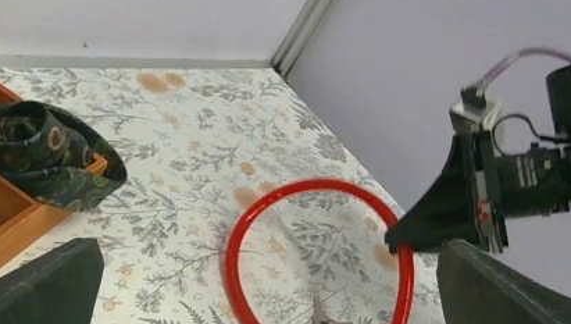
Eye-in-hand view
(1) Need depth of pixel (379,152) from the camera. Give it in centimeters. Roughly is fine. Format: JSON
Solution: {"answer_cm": 91}
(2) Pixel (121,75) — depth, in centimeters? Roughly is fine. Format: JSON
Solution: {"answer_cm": 72}
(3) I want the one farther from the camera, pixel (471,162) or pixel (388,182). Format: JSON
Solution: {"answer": "pixel (388,182)"}
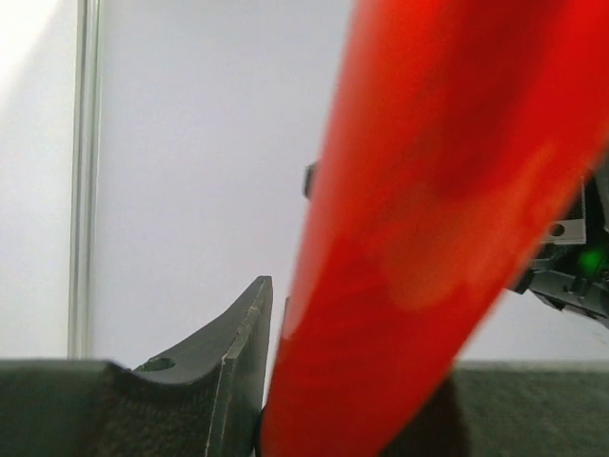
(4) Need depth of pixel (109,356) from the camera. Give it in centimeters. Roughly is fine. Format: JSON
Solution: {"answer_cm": 83}
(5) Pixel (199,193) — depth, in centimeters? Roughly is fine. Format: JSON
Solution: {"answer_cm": 74}
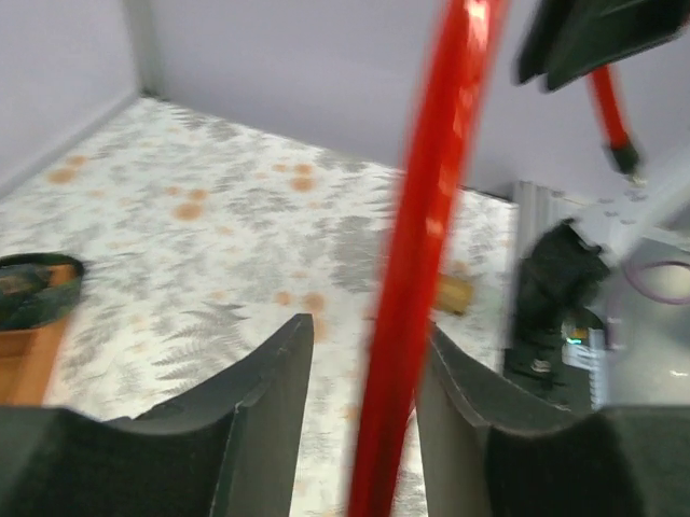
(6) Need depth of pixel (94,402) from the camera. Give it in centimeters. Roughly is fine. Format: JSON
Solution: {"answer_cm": 48}
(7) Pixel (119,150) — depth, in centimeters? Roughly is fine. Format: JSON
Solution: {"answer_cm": 76}
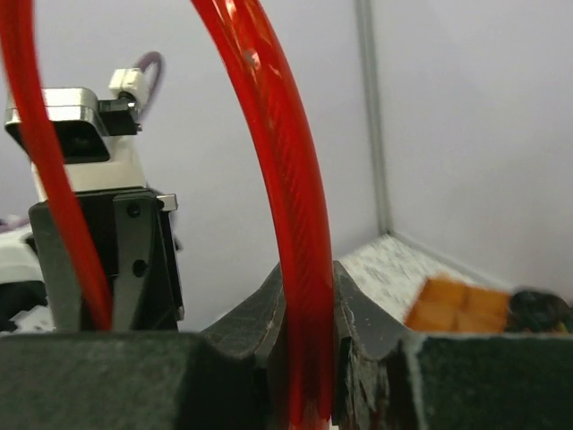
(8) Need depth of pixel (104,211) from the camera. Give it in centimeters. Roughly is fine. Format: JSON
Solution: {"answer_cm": 23}
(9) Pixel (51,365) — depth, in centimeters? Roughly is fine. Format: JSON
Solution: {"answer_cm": 3}
